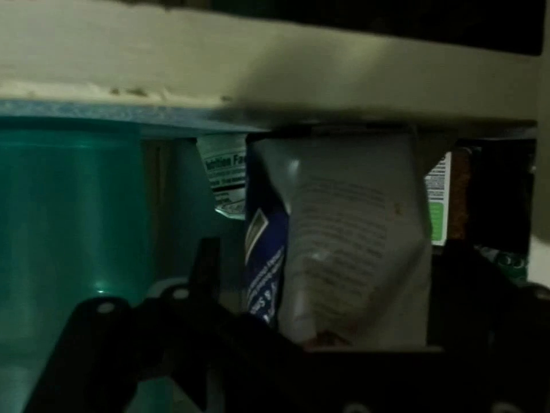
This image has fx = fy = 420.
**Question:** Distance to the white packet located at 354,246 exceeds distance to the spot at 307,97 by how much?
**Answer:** 2.1 centimeters.

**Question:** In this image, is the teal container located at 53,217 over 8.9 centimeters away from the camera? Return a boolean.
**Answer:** True

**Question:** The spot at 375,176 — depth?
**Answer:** 14.3 centimeters.

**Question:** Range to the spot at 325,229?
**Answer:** 13.8 centimeters.

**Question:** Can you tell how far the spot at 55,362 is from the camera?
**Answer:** 8.6 centimeters.

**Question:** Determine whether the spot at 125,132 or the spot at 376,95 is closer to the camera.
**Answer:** The spot at 376,95.

